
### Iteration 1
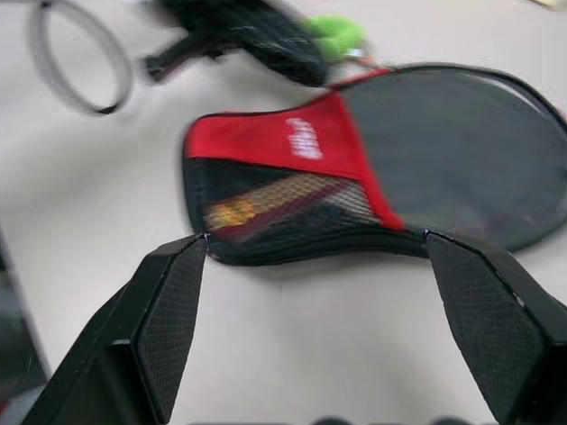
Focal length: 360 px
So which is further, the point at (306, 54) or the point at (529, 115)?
The point at (529, 115).
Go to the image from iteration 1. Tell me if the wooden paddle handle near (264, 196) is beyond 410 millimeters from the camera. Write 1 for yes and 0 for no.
0

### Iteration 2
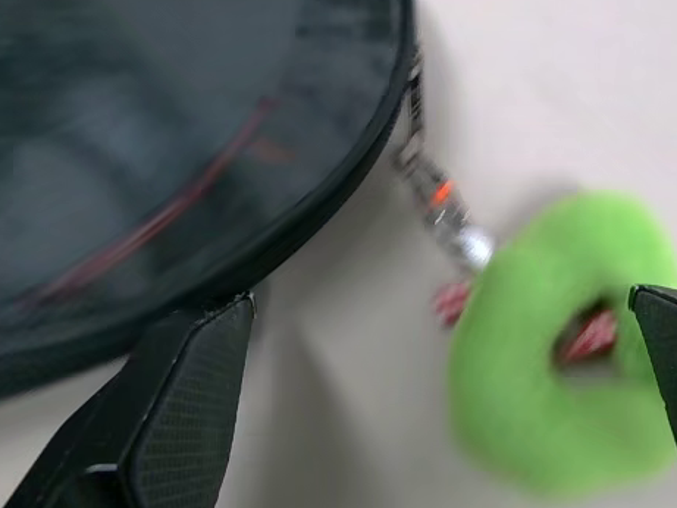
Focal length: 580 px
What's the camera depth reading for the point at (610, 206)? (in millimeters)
Around 124 millimeters.
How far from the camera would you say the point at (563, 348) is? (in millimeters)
Around 111 millimeters.
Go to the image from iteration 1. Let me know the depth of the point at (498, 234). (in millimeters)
Around 229 millimeters.
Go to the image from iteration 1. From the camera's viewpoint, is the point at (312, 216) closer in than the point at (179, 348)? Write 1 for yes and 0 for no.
0
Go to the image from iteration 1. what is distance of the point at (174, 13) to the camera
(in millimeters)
Around 239 millimeters.
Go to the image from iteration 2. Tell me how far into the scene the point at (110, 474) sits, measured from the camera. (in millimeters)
Around 59 millimeters.
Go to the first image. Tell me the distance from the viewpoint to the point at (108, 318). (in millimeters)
Around 63 millimeters.
